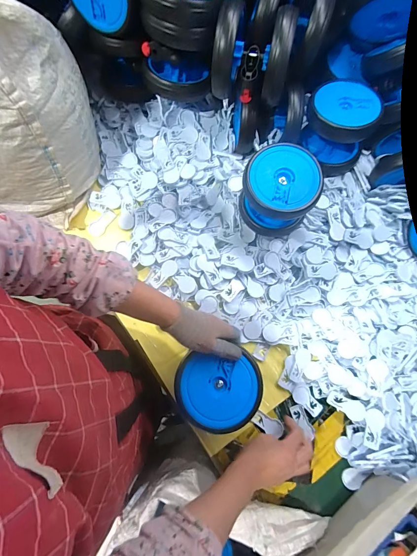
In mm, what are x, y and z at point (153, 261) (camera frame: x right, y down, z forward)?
(-112, -32, 589)

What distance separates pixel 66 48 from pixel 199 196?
0.350 metres

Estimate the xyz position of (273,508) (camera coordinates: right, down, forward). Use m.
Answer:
(0.109, 0.387, 0.488)

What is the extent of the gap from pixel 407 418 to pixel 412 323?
0.570 feet

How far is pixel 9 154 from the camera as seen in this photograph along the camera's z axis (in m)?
0.449

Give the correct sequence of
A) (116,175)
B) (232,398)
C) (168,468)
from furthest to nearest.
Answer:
(116,175), (168,468), (232,398)

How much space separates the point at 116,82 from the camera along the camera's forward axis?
652 millimetres

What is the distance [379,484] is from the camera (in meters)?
0.506

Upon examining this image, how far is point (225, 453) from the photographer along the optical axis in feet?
1.724

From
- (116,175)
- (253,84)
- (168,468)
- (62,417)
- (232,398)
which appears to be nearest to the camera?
(62,417)

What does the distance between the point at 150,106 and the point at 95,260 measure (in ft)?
1.455

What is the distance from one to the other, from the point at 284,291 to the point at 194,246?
0.662ft

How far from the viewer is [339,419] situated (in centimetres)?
54.7

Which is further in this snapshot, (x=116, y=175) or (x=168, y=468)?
(x=116, y=175)

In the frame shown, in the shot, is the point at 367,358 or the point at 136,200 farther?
the point at 136,200

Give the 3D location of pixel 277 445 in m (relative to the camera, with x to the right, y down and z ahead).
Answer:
(0.107, 0.262, 0.456)

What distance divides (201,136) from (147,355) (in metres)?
0.470

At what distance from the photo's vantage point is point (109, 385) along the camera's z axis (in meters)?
0.341

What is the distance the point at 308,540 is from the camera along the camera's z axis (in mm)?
472

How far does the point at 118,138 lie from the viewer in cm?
63.1

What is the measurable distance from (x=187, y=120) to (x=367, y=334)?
56.6 centimetres

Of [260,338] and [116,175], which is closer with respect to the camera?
[260,338]

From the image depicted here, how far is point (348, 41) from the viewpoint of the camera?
59.7 centimetres
